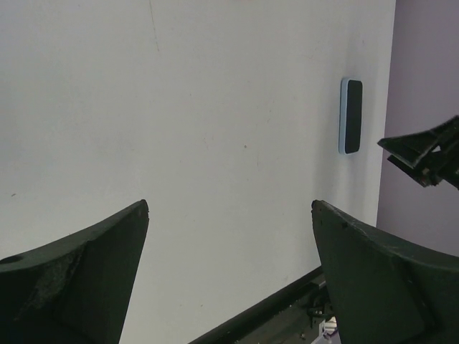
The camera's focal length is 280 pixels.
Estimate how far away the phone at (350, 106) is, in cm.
56.0
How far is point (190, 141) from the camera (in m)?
0.316
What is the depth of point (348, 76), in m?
0.560
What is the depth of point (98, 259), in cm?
9.5
